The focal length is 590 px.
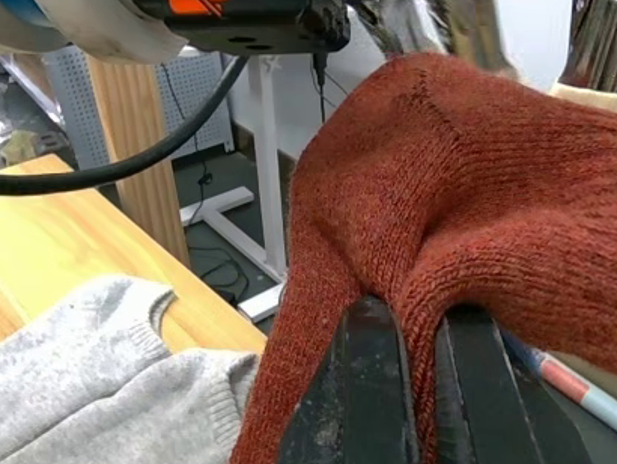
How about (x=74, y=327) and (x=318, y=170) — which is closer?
(x=318, y=170)

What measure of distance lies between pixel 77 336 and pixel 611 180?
0.338 meters

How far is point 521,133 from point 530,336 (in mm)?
35

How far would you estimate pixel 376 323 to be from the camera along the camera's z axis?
78 mm

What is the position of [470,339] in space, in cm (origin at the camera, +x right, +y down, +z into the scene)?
(2.1, 1.4, 7.3)

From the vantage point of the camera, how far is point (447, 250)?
0.284 ft

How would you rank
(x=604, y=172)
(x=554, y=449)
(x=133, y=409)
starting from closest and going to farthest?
(x=554, y=449), (x=604, y=172), (x=133, y=409)

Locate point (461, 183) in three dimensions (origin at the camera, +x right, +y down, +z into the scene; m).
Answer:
(0.026, -0.008, 0.098)

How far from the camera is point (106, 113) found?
0.520 meters

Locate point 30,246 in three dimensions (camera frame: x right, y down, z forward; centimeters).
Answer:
(-21.4, 1.1, 47.2)

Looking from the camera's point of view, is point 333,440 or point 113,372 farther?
point 113,372

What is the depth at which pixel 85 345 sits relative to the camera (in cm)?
35.5

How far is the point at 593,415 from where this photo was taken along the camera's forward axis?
3.421ft

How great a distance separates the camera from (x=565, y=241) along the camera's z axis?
8.1 centimetres

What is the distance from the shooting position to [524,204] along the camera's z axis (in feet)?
0.306

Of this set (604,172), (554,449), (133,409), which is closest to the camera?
(554,449)

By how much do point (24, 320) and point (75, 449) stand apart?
0.436 ft

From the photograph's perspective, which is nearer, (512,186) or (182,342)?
(512,186)

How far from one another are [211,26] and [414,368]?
0.081 metres

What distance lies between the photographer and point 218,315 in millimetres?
383

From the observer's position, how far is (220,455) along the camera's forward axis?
0.926ft

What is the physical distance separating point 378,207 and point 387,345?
3.3 cm

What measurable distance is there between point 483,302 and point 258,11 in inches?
2.82
